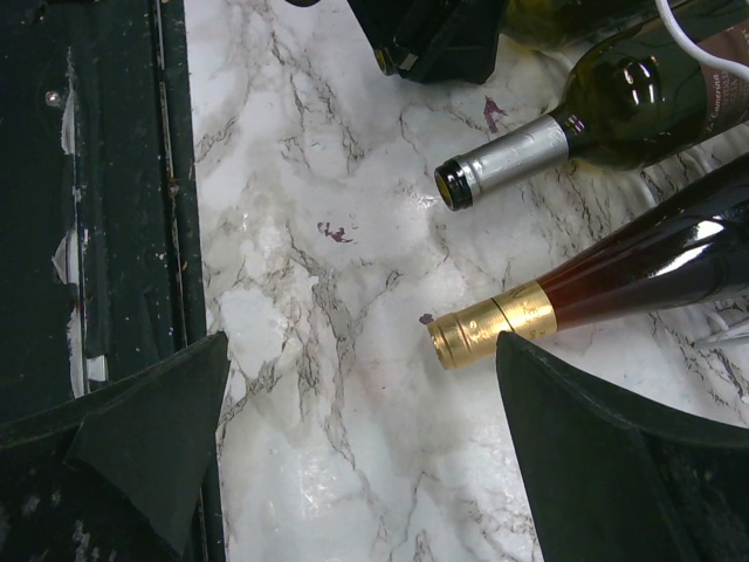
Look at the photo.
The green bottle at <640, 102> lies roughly 7.9in from the fingertips.
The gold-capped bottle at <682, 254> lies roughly 6.9in from the fingertips.
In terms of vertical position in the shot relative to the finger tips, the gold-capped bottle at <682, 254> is further up.
